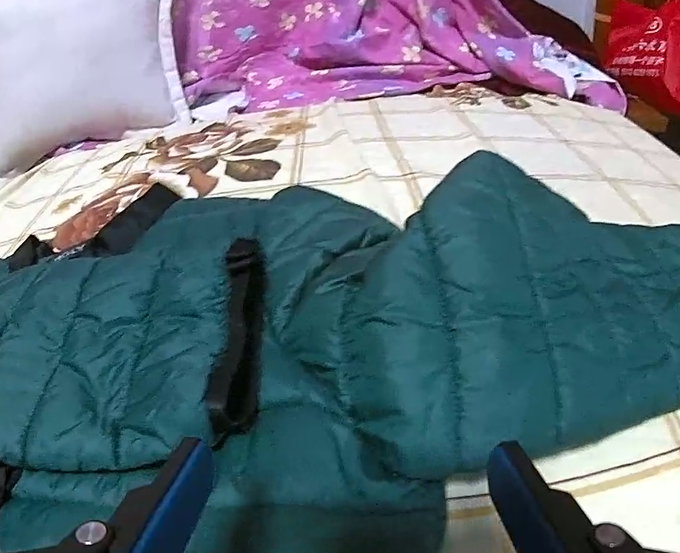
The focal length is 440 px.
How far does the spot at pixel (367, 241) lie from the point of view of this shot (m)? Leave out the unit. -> 0.255
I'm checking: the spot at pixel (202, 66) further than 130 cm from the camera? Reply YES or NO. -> NO.
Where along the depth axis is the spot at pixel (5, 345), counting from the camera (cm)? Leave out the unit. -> 18.4
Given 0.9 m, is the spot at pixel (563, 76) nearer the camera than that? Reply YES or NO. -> YES.
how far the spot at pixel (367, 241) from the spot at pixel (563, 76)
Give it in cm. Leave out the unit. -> 69.5
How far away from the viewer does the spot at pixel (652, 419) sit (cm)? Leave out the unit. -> 17.5
